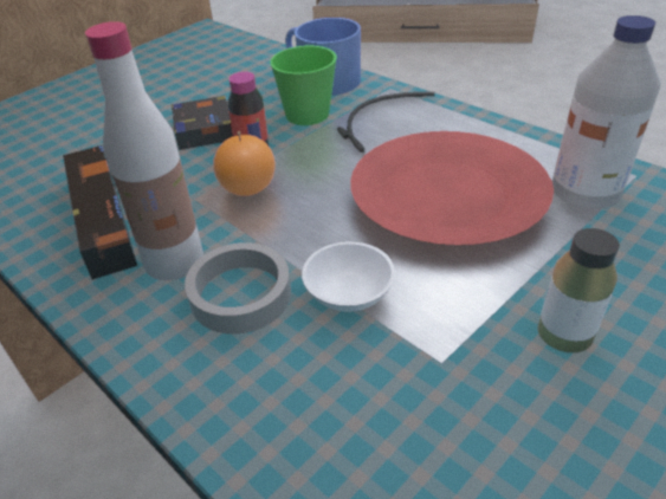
The camera depth at the spot at pixel (447, 458) is 0.41 meters.
The plate at (452, 187) is at a depth of 0.65 meters.
Between the spot at pixel (389, 237) and the box at (201, 122), the one more in the foreground is the spot at pixel (389, 237).
The plate at (452, 187) lies at a distance from the bottle at (608, 118) of about 0.16 meters.
Going straight from the cup at (304, 88) to the spot at pixel (56, 221) covers 0.33 meters.
The camera is separated from the spot at pixel (524, 58) by 2.28 meters.
In camera coordinates, the cup at (304, 88) has a depth of 0.73 meters.
